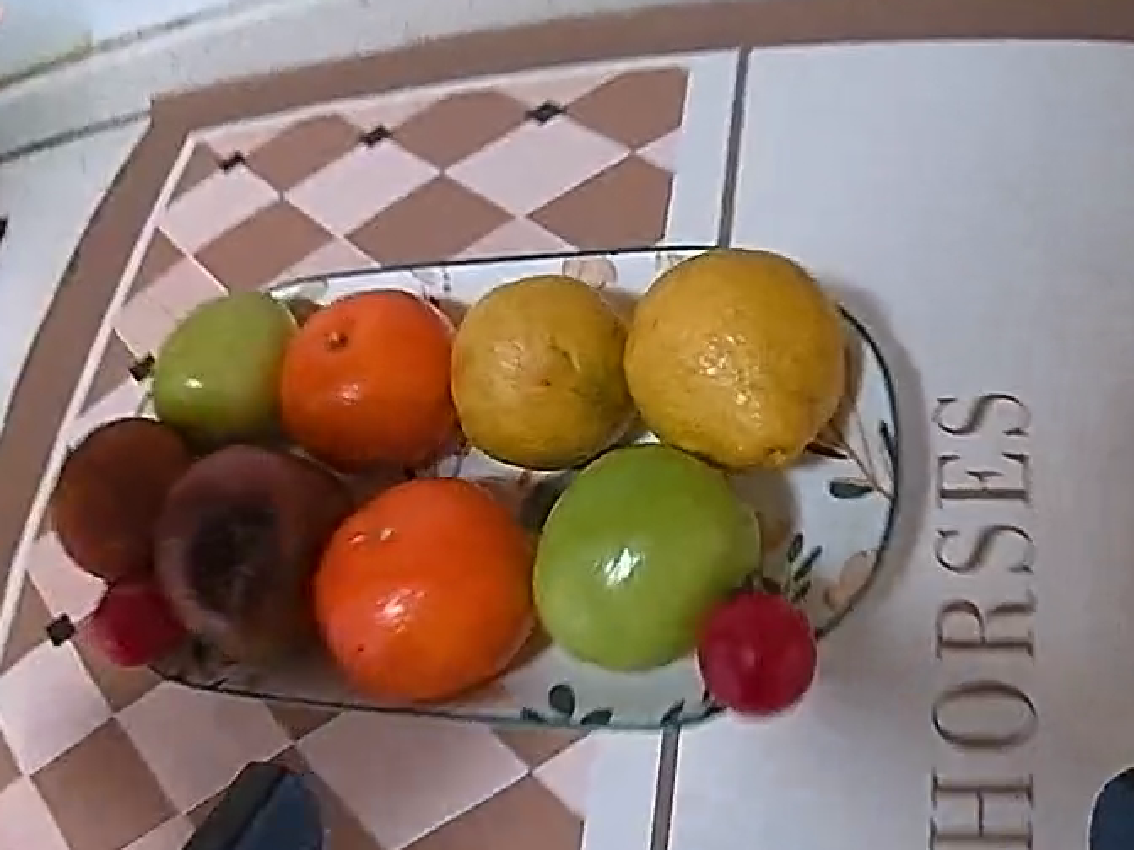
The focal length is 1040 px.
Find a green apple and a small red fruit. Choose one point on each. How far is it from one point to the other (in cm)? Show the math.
Green apple: at (647, 535), depth ≈ 25.4 cm
Small red fruit: at (760, 656), depth ≈ 24.1 cm
Difference across the image ≈ 3.9 cm
Depth difference = 25.4 - 24.1 = 1.3 cm
Straight-line distance = √(difference across the image² + depth difference²) = √(3.9² + 1.3²) = 4.1 cm
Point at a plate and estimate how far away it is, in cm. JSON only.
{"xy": [826, 511], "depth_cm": 29.4}
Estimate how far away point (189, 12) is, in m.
0.449
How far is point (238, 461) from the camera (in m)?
0.280
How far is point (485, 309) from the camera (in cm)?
29.3
